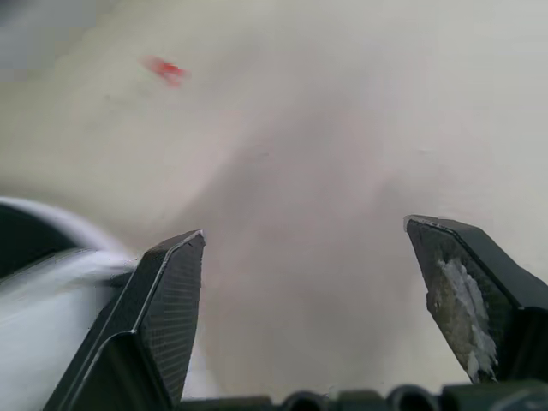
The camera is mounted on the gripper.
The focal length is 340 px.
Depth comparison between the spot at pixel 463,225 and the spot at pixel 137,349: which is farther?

The spot at pixel 463,225.

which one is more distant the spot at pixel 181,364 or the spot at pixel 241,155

The spot at pixel 241,155.

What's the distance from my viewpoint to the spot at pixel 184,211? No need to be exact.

About 158mm.

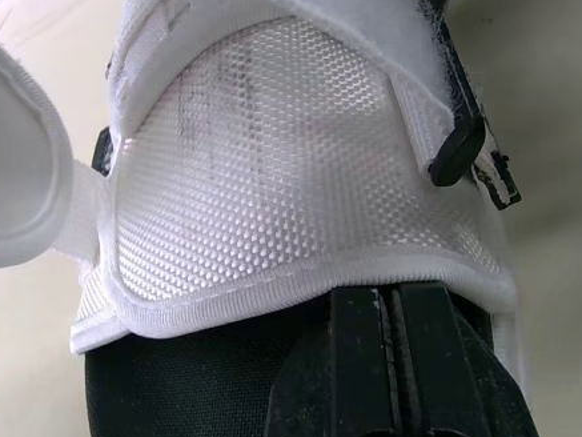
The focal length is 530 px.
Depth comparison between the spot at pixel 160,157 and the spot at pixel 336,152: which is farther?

The spot at pixel 160,157.

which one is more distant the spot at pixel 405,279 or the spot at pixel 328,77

The spot at pixel 328,77.

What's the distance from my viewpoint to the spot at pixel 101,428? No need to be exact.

About 110mm.

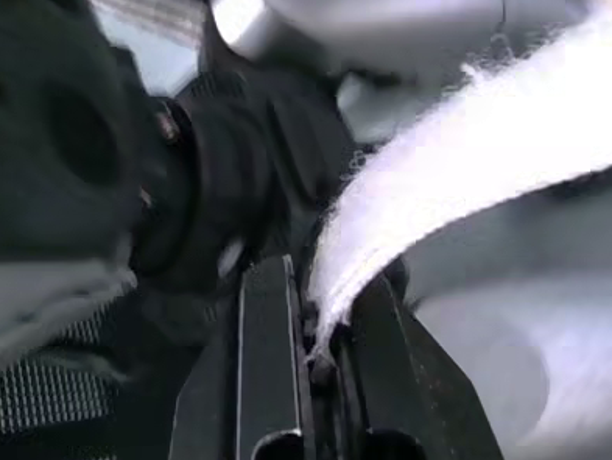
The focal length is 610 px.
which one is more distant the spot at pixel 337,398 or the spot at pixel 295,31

The spot at pixel 295,31.

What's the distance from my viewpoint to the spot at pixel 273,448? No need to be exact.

About 62mm.

